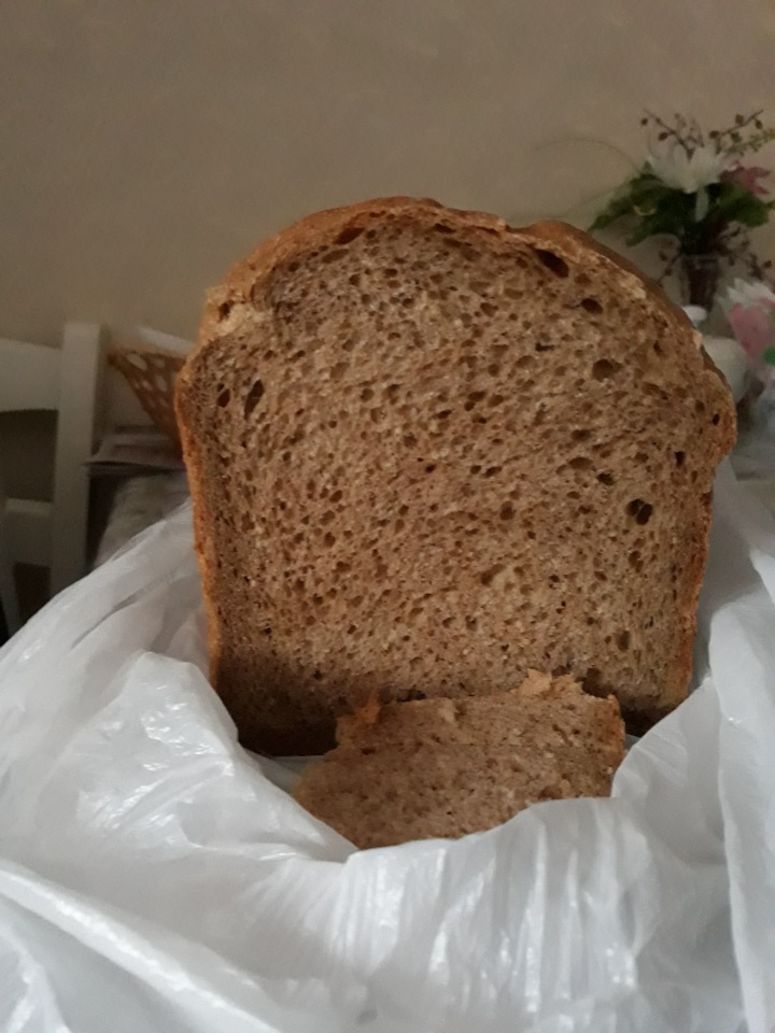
Give the depth of the white flower at (688, 167) relative to the camera. I need it in centimeters. Roughly is fine.
approx. 83 centimetres

